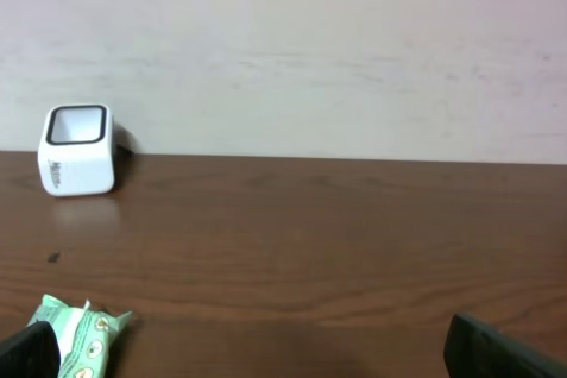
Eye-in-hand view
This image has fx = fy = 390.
Considering only straight-line distance, is the scanner within 0.26 meters of the gripper's fingertips?
No
Compared with the packet, is the scanner down or up in the picture?
up
To be at the scanner, must the packet go farther from the camera or closer to it?
farther
are the fingers sitting to the right of the packet?
Yes
